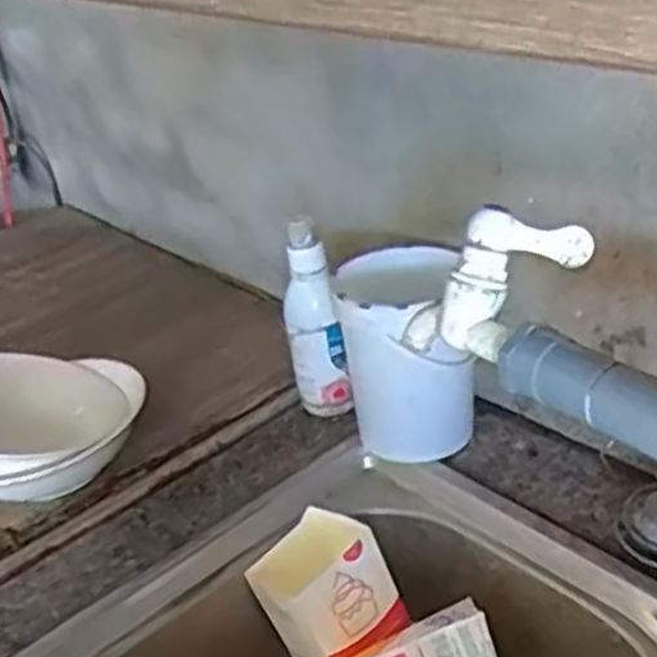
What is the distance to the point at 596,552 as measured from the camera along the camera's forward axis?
620 mm

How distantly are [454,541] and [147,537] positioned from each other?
0.769 ft

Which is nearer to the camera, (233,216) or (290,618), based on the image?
(290,618)

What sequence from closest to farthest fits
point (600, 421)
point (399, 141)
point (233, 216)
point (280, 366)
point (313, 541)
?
1. point (600, 421)
2. point (313, 541)
3. point (399, 141)
4. point (280, 366)
5. point (233, 216)

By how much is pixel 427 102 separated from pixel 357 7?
53.4 cm

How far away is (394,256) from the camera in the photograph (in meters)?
0.721

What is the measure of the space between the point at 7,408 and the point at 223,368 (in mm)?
196

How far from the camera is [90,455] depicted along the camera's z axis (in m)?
0.705

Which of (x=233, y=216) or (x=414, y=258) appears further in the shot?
(x=233, y=216)

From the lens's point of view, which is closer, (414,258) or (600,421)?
(600,421)

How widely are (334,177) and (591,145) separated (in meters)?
0.303

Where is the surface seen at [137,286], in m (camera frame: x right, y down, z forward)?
(-0.212, -0.046, 1.056)

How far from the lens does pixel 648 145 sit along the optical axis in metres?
0.578

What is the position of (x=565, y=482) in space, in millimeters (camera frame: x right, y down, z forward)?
(181, 118, 698)

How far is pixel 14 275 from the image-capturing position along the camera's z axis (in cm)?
114.7

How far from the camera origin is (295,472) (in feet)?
2.472

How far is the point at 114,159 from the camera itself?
4.223 ft

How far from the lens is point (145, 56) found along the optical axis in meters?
1.152

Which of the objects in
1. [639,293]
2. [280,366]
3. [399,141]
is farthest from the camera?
[280,366]

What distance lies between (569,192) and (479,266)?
19.5cm

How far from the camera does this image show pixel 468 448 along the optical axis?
74.5 centimetres

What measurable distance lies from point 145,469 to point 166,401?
0.081 m

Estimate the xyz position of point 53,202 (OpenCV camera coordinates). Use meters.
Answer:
(-0.400, -0.183, 1.396)
